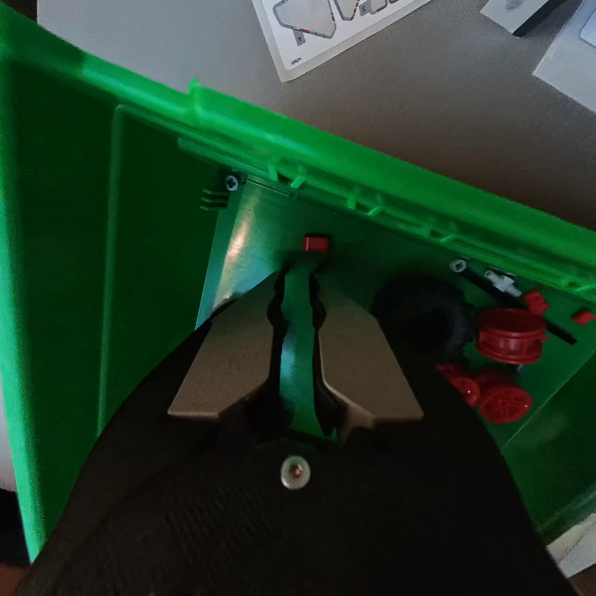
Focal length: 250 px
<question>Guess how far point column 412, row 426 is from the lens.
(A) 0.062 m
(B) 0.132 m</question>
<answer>A</answer>
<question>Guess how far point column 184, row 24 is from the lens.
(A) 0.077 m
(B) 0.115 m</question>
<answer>B</answer>
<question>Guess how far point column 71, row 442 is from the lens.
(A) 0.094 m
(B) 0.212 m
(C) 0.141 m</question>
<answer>A</answer>
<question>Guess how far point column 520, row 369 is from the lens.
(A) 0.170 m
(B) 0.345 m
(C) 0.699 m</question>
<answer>A</answer>
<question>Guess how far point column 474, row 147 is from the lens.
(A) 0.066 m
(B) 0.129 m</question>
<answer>B</answer>
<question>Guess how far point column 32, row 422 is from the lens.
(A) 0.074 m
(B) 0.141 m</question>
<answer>A</answer>
